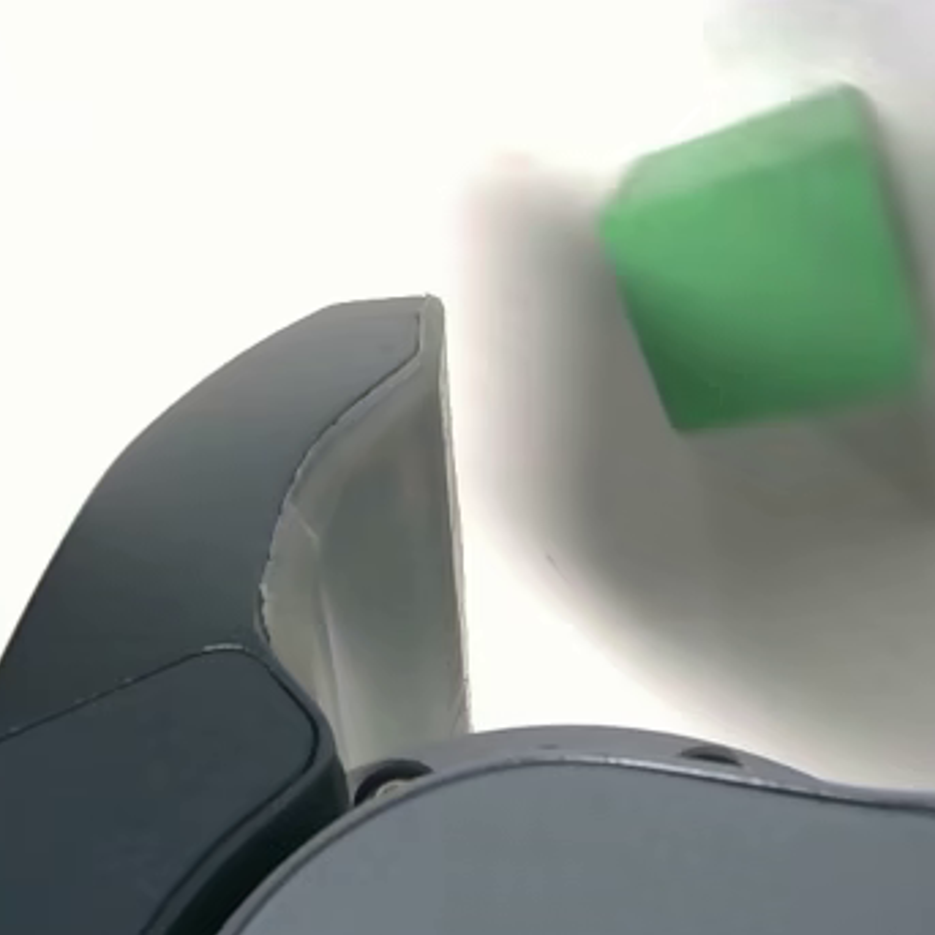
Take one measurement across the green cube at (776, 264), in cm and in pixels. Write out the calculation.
Physical size: about 4.0 cm
Edge pixels: (626, 307), (894, 232)
Size in pixels = sqrt((894 - 626)^2 + (307 - 232)^2) = 278 px
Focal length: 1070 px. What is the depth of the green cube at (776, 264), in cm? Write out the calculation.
Distance = focal length * physical size / size in pixels = 1070 * 4.0 / 278 = 15.4 cm
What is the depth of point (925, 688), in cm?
22.8
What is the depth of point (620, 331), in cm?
21.5
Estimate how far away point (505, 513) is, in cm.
24.5
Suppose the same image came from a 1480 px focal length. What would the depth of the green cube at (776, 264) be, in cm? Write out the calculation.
Distance = focal length * physical size / size in pixels = 1480 * 4.0 / 278 = 21.3 cm
